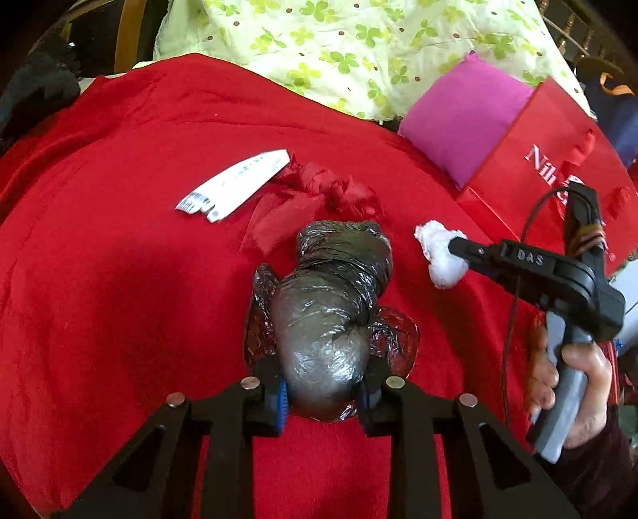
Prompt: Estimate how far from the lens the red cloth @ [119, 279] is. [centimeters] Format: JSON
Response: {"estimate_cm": 14}

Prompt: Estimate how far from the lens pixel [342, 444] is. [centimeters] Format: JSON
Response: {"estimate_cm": 13}

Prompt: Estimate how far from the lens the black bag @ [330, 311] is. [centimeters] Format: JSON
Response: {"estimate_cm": 9}

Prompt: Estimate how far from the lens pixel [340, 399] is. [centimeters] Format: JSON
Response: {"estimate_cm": 8}

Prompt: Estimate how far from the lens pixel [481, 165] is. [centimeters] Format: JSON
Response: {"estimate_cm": 30}

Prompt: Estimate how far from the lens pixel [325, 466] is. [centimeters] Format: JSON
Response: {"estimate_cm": 12}

